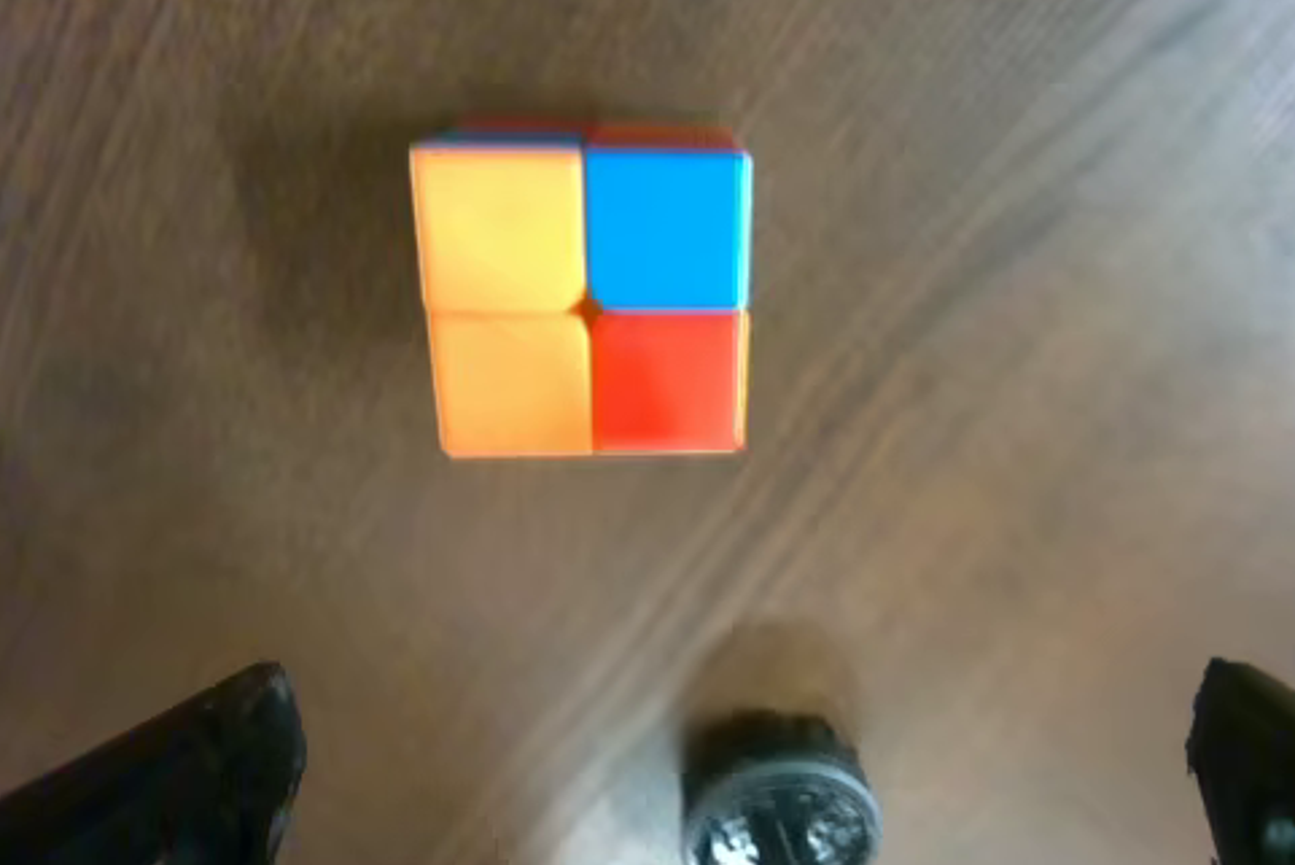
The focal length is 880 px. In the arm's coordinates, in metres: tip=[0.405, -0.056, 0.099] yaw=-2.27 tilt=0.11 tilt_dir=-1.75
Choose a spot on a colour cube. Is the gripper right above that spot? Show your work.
Colour cube: at (580, 219)
Where the gripper would land: (680, 372)
Error right in the picture ≈ -0.017 m
Error up in the picture ≈ 0.043 m
Picture right, in the arm's axes = (cos(yaw), sin(yaw)) = (cos(-2.27), sin(-2.27)) = (-0.644, -0.765)
Picture up, in the arm's axes = (-sin(yaw), cos(yaw)) = (0.765, -0.644)
Move = error right × picture right + error up × picture up = -0.017 × (-0.644, -0.765) + 0.043 × (0.765, -0.644) = (0.044, -0.015) m
New position = tip + move = (0.405, -0.056) + (0.044, -0.015) = (0.449, -0.071) m
Length of the move = √(0.044² + (-0.015)²) = 0.046 m
Lined up (within 0.02 m)? 0.046 ≥ 0.02, so no
